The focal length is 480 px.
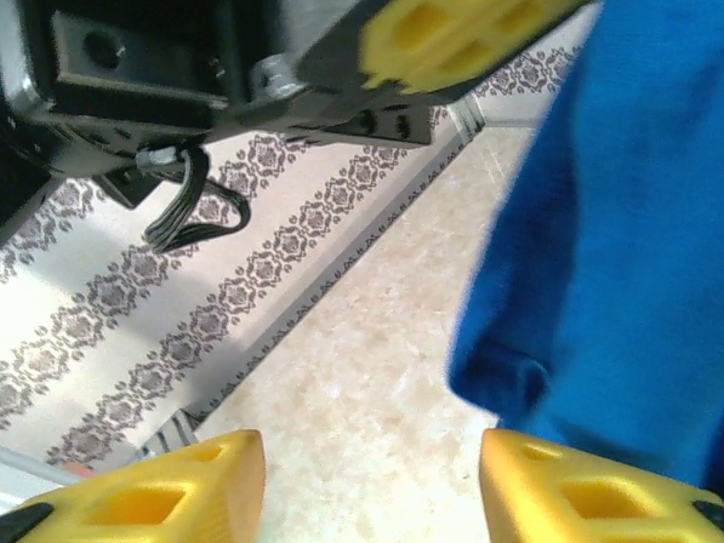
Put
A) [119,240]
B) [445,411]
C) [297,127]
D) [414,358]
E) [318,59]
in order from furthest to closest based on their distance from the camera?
[119,240]
[414,358]
[445,411]
[297,127]
[318,59]

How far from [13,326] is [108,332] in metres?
0.108

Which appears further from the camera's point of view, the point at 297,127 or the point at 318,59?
the point at 297,127

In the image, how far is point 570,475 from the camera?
7.0cm

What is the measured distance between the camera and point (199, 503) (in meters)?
0.064

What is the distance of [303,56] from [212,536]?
7.0 centimetres

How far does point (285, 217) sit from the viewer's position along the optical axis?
77.4cm

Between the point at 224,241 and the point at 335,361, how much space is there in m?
0.257

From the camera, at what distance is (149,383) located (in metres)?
0.714

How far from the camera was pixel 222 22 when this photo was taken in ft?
0.287

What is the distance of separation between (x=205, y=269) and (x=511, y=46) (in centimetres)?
68.5

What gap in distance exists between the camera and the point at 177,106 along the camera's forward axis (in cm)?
9.2

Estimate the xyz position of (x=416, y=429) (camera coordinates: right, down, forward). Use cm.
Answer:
(5.7, 16.5, 49.4)

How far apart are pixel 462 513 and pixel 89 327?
536mm

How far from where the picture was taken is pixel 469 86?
10.3cm

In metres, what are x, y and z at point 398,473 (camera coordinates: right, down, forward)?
(0.036, 0.200, 0.471)

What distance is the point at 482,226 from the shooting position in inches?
26.45

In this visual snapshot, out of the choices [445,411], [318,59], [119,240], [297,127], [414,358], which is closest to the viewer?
[318,59]

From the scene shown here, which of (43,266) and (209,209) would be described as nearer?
(43,266)

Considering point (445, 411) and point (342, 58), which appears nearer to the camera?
point (342, 58)

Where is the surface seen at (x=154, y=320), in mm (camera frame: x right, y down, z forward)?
(-302, 72, 698)

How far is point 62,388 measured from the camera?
650mm

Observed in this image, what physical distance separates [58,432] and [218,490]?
2.428 feet
